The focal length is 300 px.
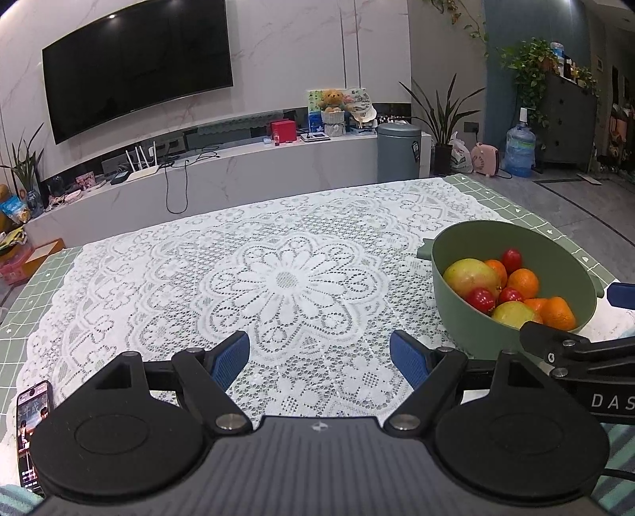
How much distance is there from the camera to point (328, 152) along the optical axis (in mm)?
1609

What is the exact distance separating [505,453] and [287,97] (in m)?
1.908

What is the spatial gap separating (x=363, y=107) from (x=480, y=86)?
43.56 inches

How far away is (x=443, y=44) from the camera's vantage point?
157.1 cm

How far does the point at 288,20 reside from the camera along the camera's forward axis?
131.9 centimetres

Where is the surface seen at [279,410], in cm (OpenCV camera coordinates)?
(-3.5, 12.9, 24.0)

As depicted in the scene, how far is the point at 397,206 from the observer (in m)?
0.564

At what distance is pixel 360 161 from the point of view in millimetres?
1682

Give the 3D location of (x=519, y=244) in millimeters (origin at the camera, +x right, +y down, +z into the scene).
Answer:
(260, -27, 321)

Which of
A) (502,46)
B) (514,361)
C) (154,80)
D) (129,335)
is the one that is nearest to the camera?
(514,361)

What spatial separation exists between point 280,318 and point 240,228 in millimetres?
254

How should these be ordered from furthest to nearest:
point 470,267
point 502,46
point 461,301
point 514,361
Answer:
1. point 502,46
2. point 470,267
3. point 461,301
4. point 514,361

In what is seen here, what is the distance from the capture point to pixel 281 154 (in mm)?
1548

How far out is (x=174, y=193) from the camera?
148.1 cm

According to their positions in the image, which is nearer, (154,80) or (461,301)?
(461,301)

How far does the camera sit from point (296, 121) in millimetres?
1735

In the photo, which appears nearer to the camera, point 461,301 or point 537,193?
point 461,301

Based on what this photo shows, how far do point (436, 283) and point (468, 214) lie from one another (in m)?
0.336

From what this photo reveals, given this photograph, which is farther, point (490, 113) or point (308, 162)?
point (490, 113)

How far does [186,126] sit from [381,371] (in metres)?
1.792

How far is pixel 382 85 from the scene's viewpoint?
1.695 metres

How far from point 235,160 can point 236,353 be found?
1.554m

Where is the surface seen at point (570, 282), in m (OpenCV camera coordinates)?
(0.297, 0.021, 0.256)
